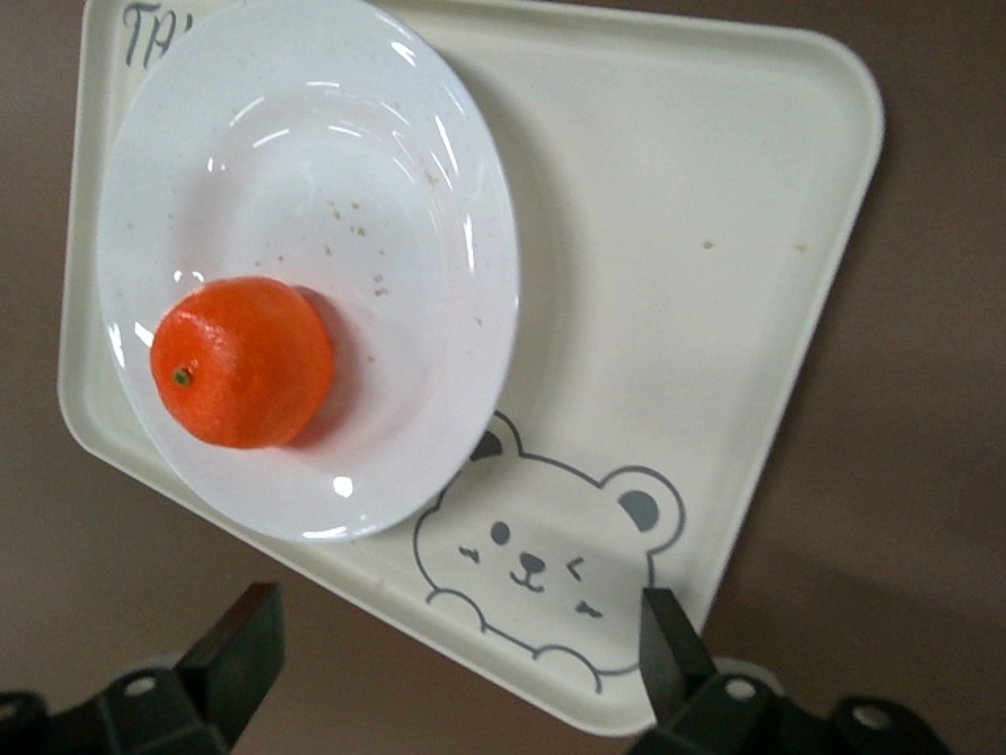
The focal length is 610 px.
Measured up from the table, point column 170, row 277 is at 1.7 cm.
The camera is 23.3 cm above the table.
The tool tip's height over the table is 9.6 cm.
